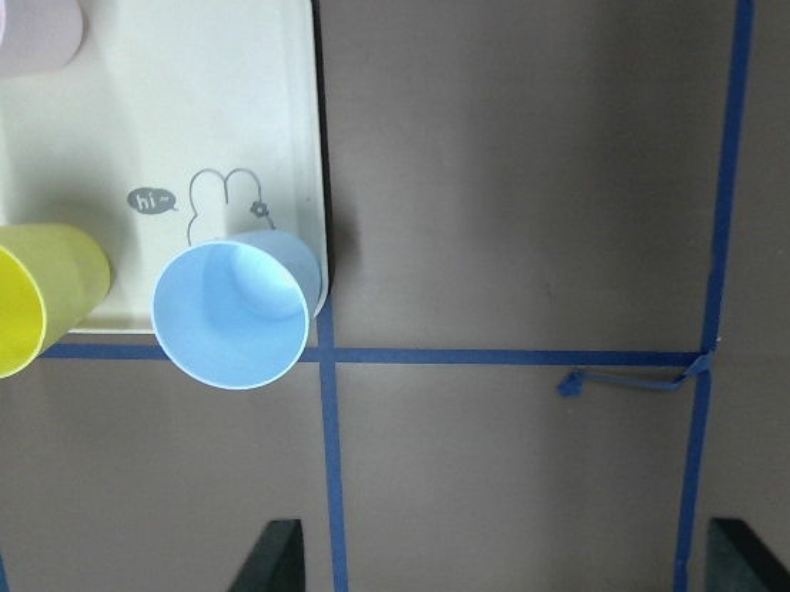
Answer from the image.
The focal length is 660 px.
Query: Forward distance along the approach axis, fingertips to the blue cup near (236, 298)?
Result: 9.0 inches
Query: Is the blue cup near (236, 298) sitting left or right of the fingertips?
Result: left
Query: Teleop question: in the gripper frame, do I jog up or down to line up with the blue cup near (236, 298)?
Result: up
